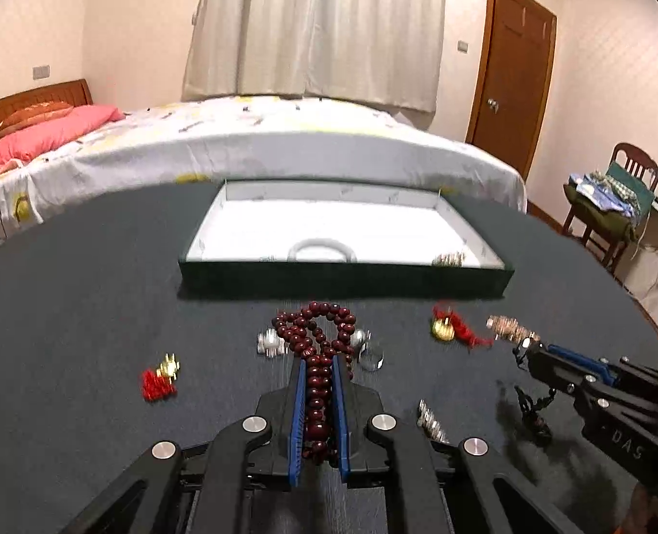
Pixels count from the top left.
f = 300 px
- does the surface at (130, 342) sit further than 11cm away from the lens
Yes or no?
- Yes.
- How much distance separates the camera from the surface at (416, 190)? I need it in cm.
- 43.5cm.
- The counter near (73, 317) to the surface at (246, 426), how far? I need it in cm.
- Straight line: 25.2cm.
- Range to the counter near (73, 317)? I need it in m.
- Estimated at 0.198m.
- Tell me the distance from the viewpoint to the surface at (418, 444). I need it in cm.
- Roughly 6.2cm from the viewpoint.
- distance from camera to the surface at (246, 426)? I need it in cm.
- Roughly 7.0cm from the viewpoint.
